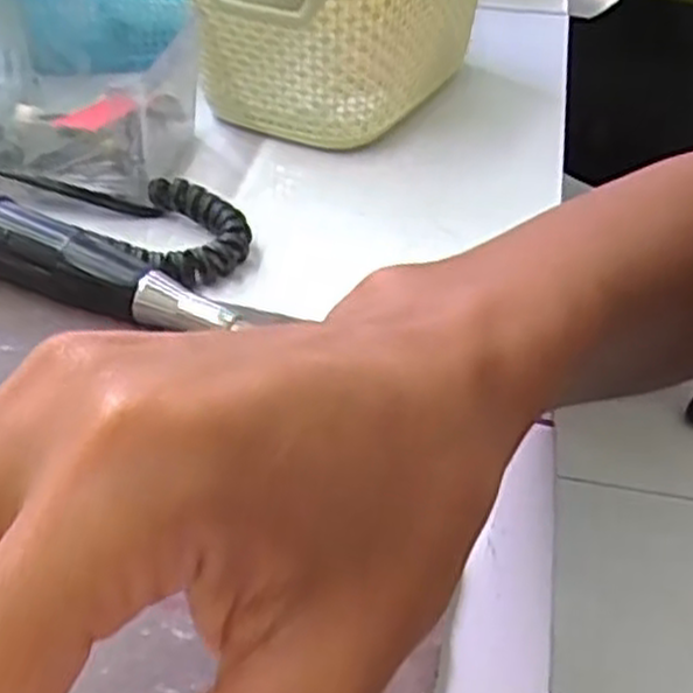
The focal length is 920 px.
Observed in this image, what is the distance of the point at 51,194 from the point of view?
385 millimetres

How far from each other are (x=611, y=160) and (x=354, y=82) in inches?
34.33

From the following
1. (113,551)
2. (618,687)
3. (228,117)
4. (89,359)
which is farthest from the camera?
(618,687)

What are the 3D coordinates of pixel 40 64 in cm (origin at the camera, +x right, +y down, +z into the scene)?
(-15.7, -14.5, 46.2)

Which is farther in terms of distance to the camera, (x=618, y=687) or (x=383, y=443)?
(x=618, y=687)

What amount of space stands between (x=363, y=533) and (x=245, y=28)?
0.318m

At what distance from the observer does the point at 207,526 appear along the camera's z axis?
0.414 ft

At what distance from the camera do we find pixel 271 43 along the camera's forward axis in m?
0.408

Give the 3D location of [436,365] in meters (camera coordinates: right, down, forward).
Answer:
(0.017, 0.004, 0.176)

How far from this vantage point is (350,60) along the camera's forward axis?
397mm

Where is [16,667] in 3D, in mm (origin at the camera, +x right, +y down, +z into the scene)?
(-42, 41, 116)

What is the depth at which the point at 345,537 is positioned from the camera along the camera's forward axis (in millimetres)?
143

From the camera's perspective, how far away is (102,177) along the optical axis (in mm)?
397

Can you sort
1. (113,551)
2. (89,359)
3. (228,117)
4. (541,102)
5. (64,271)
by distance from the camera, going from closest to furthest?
(113,551)
(89,359)
(64,271)
(228,117)
(541,102)

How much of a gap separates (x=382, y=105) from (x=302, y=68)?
0.139 ft

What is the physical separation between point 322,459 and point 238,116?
13.26 inches

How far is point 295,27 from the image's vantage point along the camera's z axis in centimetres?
39.6

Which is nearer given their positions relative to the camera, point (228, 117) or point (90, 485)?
point (90, 485)

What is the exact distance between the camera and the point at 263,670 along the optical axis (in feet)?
0.461

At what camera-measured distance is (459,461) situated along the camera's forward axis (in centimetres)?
16.9

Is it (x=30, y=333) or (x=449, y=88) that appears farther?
(x=449, y=88)

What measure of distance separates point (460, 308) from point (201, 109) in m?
0.297

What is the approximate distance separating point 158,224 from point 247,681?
0.274 metres
